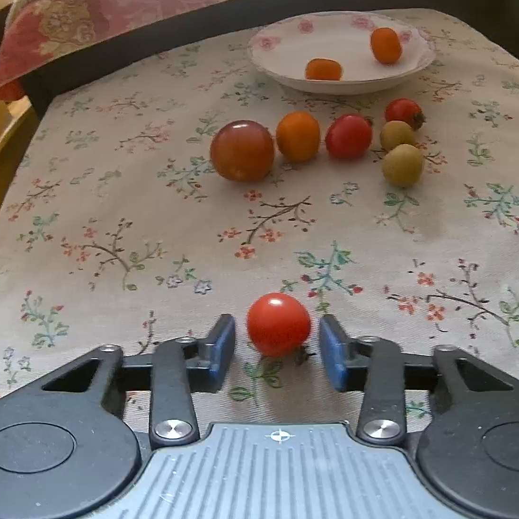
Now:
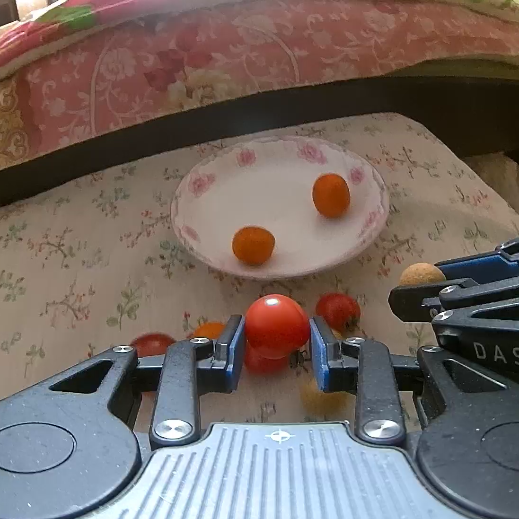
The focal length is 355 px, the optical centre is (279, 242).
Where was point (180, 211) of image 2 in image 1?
[254, 55]
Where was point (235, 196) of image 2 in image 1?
[300, 52]
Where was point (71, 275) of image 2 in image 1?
[145, 119]
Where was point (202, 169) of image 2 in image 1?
[268, 32]
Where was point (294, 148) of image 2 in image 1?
[348, 19]
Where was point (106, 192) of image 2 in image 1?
[173, 65]
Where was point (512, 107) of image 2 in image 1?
out of view
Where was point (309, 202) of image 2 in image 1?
[367, 52]
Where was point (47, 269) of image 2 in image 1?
[119, 119]
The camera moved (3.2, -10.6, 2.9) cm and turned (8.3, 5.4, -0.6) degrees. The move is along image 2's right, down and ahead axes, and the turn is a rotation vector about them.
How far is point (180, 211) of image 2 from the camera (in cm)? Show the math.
In image 1: (254, 55)
Lens distortion: too large to triangulate
Depth ~ 29.1 cm
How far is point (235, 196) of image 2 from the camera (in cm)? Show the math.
In image 1: (300, 52)
Lens distortion: too large to triangulate
Depth ~ 33.2 cm
